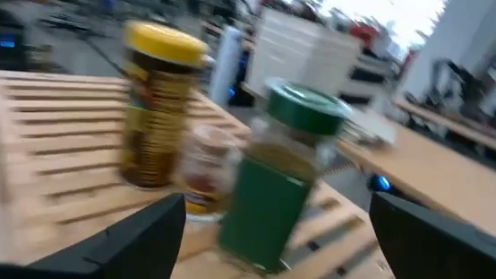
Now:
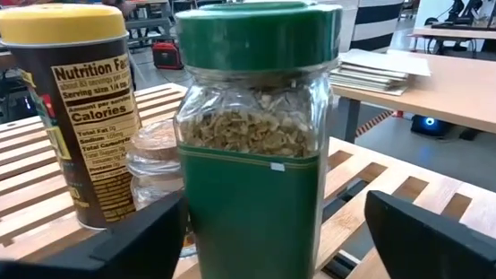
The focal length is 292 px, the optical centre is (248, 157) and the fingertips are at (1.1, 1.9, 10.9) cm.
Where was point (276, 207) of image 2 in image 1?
[281, 202]
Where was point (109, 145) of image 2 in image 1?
[165, 130]
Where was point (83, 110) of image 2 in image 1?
[161, 102]
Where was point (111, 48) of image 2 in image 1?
[192, 70]
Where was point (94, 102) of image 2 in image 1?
[169, 99]
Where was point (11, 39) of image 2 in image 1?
[142, 47]
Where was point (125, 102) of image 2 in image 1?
[184, 104]
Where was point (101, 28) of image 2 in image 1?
[192, 58]
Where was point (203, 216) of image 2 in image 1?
[238, 197]
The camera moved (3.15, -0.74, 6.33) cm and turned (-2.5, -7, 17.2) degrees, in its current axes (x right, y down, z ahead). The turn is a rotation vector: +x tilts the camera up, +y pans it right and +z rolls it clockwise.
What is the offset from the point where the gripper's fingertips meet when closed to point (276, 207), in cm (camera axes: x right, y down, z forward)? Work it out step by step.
Match in image 1: (281, 202)
Lens distortion: small
Without the rotation = (281, 202) rotated by (2.5, 7, -17.2) degrees = (327, 173)
Disparity in x = 327 − 276 = 51 px
Pixels from centre = 327 − 248 = 79 px
Depth = (focal length × move right − pixels from centre × move ahead) ÷ disparity = (292 × 3.15 − 79 × 6.33) ÷ 51 = (919.8 − 500.07) ÷ 51 = 419.73 ÷ 51 = 8.2 cm
Right of the camera = (x − centre x) × depth ÷ focal length = (276 − 248) × 8.2 ÷ 292 = 0.8 cm
Down from the camera = (y − centre y) × depth ÷ focal length = (207 − 157) × 8.2 ÷ 292 = 1.4 cm
Offset = (right, down, depth) − fingertips = (0.8, 1.4, 8.2) − (1.1, 1.9, 10.9) = (-0.3, -0.5, -2.7) cm
Between the fingers? maybe
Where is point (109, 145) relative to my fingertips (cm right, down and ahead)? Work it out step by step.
Match in image 1: (165, 130)
Lens distortion: small
Without the rotation = (165, 130) rotated by (2.5, 7, -17.2) degrees = (196, 138)
Disparity in x = 196 − 109 = 87 px
Pixels from centre = 196 − 248 = -52 px
Depth = (focal length × move right − pixels from centre × move ahead) ÷ disparity = (292 × 3.15 − (-52) × 6.33) ÷ 87 = (919.8 − (-329.16)) ÷ 87 = 1248.96 ÷ 87 = 14.4 cm
Right of the camera = (x − centre x) × depth ÷ focal length = (109 − 248) × 14.4 ÷ 292 = -6.9 cm
Down from the camera = (y − centre y) × depth ÷ focal length = (145 − 157) × 14.4 ÷ 292 = -0.6 cm
Offset = (right, down, depth) − fingertips = (-6.9, -0.6, 14.4) − (1.1, 1.9, 10.9) = (-8.0, -2.5, 3.5) cm
Between the fingers? no
